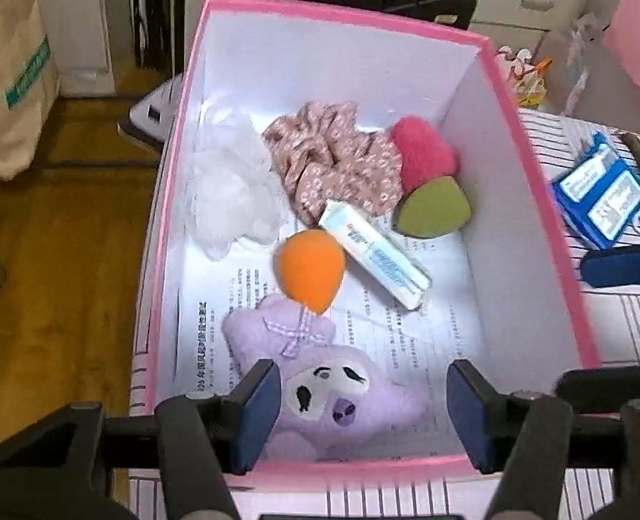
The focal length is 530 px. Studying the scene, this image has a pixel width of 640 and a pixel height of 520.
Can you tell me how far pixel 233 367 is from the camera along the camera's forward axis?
29.4cm

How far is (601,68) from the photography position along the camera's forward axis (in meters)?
1.099

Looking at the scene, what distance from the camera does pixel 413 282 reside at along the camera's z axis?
0.303 meters

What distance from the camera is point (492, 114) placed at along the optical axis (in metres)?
0.328

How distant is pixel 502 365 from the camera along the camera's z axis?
0.305 metres

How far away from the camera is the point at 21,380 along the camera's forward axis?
87.1cm

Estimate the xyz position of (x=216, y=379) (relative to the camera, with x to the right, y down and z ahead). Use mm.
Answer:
(-59, 67, 288)

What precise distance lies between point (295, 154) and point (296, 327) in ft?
0.394

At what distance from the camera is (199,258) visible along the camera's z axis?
326 mm

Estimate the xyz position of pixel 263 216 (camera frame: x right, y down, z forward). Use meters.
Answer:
(-0.035, -0.027, 0.326)

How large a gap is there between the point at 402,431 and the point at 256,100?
0.253 m

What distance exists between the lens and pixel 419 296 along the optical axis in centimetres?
30.4

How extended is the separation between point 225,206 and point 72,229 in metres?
0.885

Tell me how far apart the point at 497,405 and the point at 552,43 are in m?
1.354

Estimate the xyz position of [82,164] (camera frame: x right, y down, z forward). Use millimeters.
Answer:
(-542, -212, 1102)

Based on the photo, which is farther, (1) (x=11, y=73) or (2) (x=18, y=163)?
(2) (x=18, y=163)

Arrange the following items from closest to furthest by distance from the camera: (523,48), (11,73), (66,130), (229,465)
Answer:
(229,465), (11,73), (66,130), (523,48)

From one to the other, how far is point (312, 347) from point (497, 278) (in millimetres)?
126

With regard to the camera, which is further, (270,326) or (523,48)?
(523,48)

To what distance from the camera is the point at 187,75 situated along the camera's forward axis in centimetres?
26.3

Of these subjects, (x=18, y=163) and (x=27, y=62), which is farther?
(x=18, y=163)

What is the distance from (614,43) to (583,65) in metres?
0.168

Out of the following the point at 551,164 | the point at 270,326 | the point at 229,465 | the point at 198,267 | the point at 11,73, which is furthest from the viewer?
the point at 11,73
